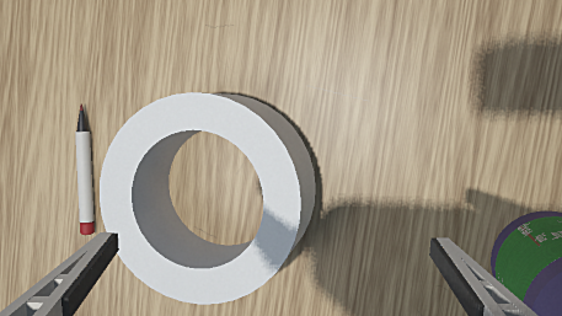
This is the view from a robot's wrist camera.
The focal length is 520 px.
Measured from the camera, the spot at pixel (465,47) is 286 mm away.
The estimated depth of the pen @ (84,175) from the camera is 339 mm.
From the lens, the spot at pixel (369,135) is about 303 mm away.
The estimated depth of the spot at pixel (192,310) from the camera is 341 mm.
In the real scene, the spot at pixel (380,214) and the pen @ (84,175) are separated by 191 mm, point to point.
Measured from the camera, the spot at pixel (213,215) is 331 mm away.
